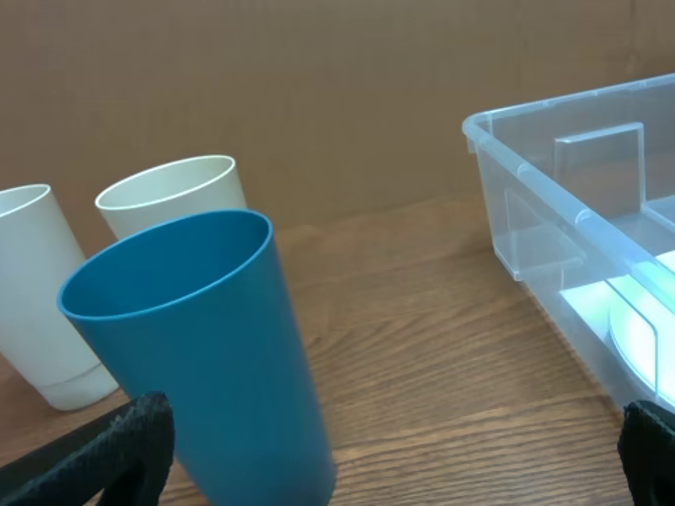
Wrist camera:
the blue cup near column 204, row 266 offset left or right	left: 104 mm
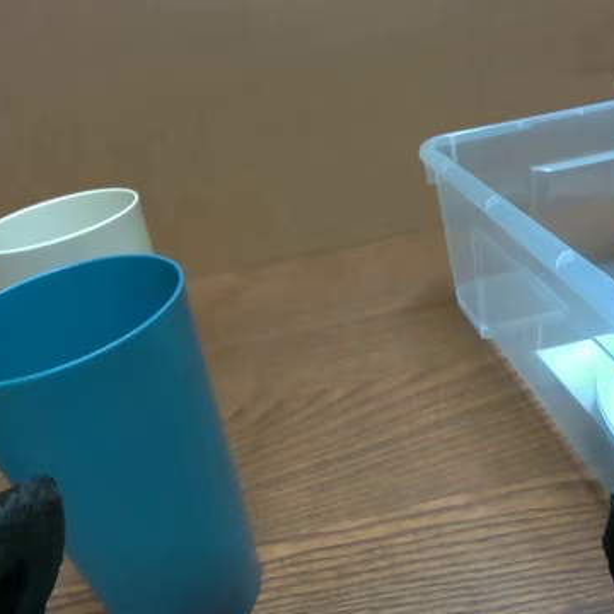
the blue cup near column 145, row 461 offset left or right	left: 67 mm
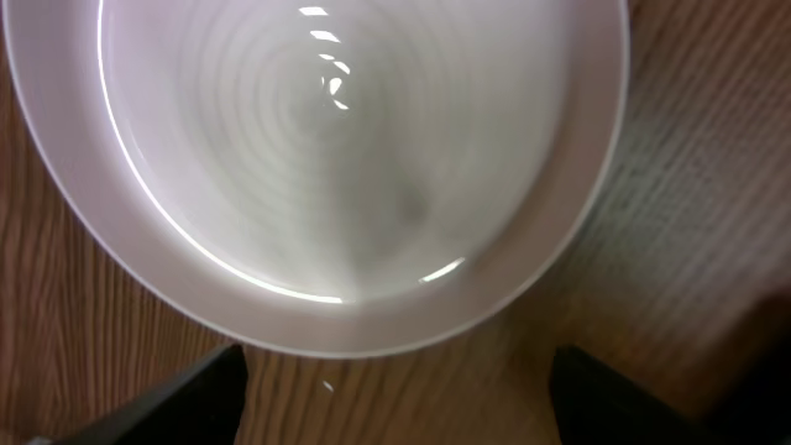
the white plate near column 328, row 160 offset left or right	left: 24 mm
